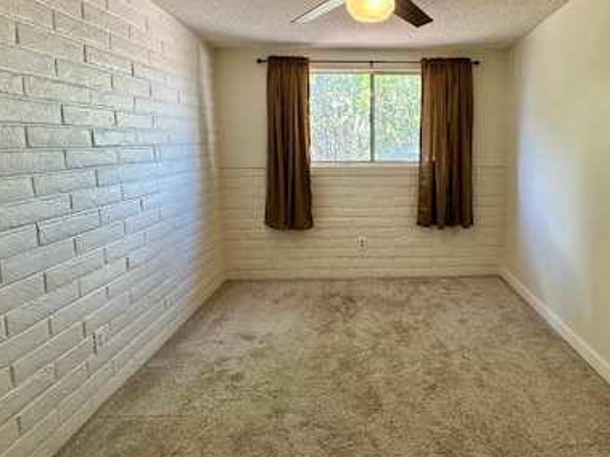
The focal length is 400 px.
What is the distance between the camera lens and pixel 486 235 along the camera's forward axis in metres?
3.74

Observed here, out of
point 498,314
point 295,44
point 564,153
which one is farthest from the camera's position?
point 295,44

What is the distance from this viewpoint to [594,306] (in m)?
2.10

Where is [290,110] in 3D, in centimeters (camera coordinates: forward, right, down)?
(373, -9, -110)

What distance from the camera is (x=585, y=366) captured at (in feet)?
7.06

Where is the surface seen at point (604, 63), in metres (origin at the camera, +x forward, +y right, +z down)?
(1.86, 1.63, -0.90)

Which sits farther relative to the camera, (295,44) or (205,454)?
(295,44)

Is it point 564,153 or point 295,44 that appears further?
point 295,44

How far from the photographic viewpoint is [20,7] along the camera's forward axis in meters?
1.72

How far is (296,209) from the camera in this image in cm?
387

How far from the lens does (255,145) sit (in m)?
3.97

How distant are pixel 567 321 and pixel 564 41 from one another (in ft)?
6.09

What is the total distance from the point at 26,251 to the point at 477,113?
11.2ft

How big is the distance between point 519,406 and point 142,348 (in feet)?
6.98

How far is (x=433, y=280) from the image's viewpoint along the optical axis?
3775 mm

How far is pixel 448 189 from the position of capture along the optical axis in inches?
142

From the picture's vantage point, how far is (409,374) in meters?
2.29

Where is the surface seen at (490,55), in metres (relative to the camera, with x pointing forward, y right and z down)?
(3.44, 1.76, -1.65)

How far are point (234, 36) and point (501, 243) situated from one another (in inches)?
121

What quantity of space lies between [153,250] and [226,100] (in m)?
1.77

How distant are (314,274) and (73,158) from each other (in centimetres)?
245

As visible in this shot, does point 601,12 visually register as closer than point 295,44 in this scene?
Yes

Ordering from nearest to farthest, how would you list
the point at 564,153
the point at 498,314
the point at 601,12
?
the point at 601,12 → the point at 564,153 → the point at 498,314
